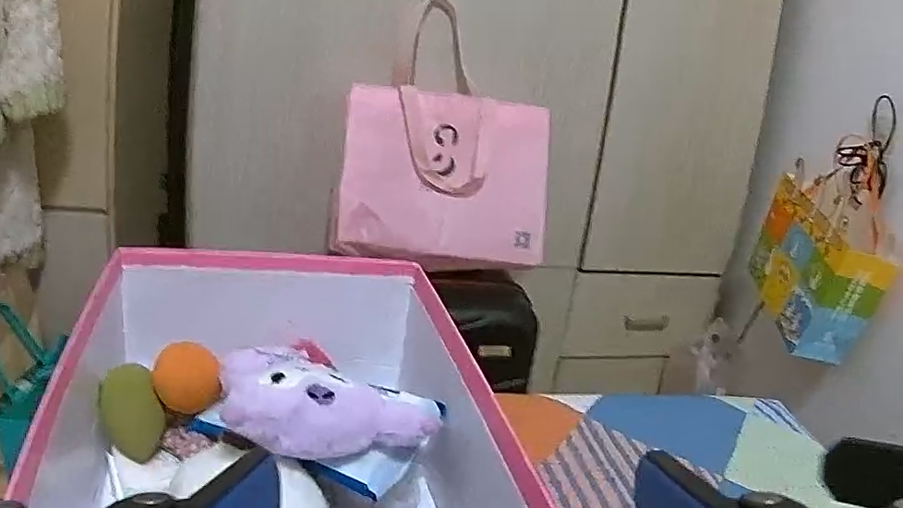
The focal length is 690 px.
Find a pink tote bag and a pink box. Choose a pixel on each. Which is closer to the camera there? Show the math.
Pink tote bag: at (444, 178), depth ~ 102.1 cm
Pink box: at (378, 316), depth ~ 46.7 cm
Depths: 46.7 < 102.1
Answer: pink box
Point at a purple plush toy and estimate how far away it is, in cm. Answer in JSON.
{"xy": [295, 407], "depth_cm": 30.3}
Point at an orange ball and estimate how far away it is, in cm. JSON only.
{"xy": [188, 378], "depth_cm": 35.2}
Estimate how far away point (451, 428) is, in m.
0.373
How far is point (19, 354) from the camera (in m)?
0.980
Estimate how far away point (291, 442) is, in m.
0.301
